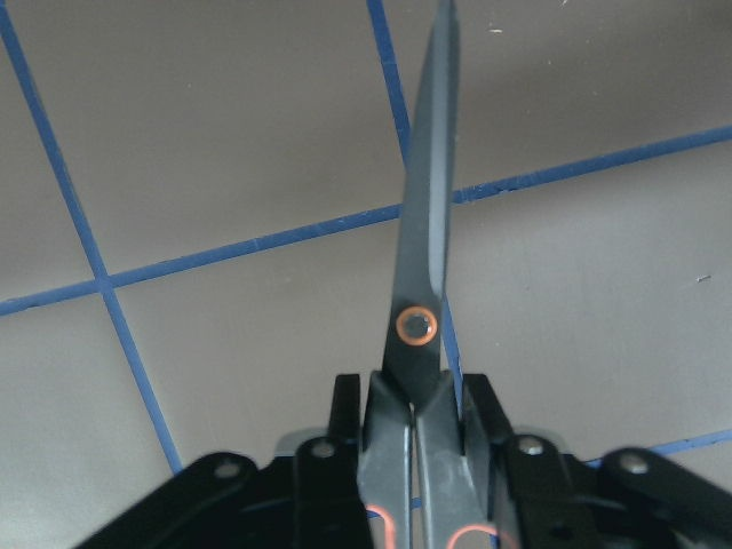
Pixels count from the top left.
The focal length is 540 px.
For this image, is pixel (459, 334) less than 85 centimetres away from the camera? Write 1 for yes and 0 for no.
1
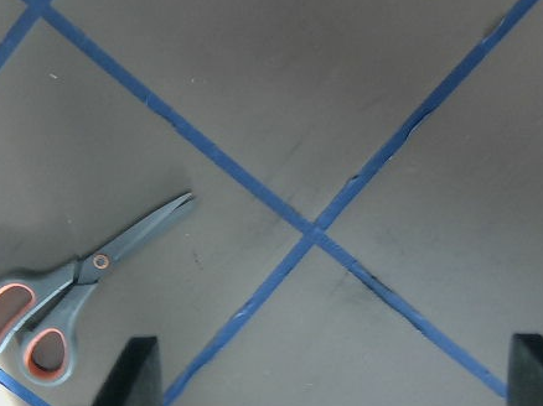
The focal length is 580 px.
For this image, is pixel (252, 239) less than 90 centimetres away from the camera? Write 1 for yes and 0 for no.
1
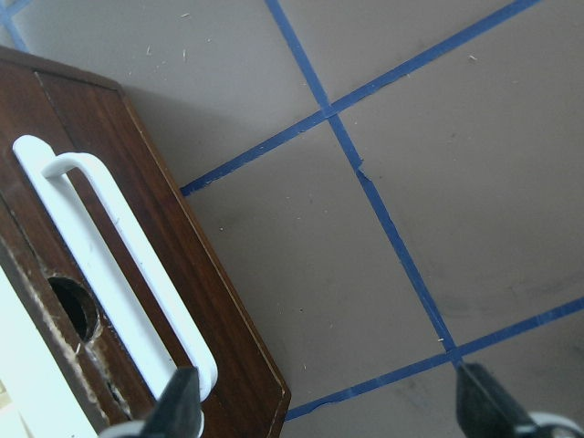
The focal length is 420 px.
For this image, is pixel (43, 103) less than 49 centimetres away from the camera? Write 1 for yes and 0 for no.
1
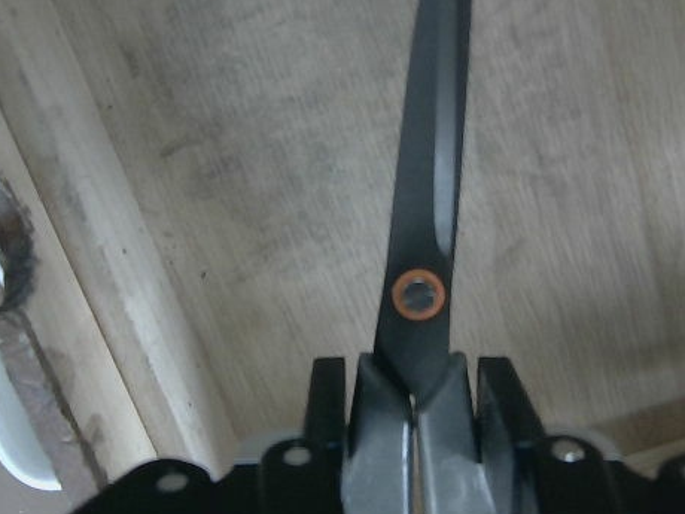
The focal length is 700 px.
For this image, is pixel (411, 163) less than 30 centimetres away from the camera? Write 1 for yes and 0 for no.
1
